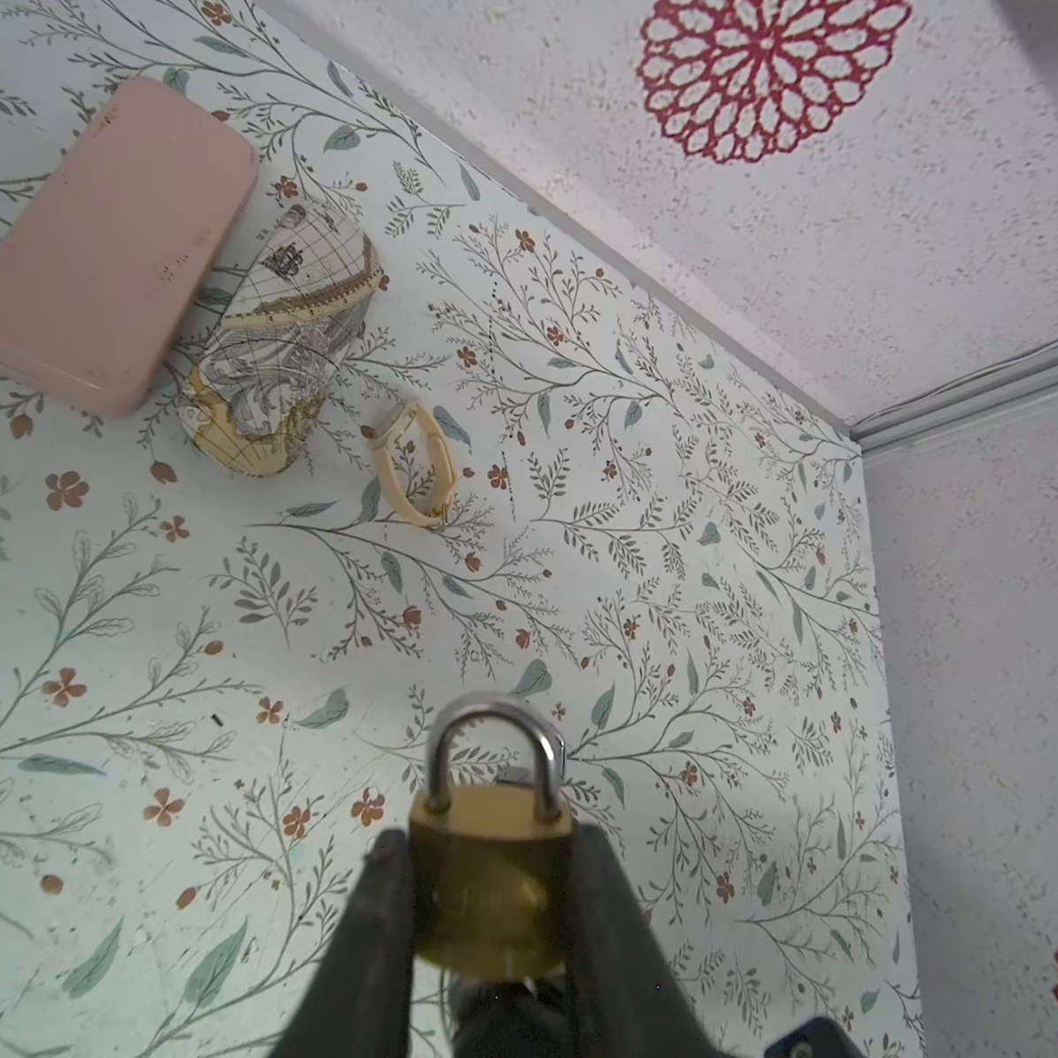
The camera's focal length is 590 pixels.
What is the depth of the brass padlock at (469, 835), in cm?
8.5
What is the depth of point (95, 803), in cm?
24.4
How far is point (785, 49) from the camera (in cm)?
41.7
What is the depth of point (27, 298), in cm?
24.8
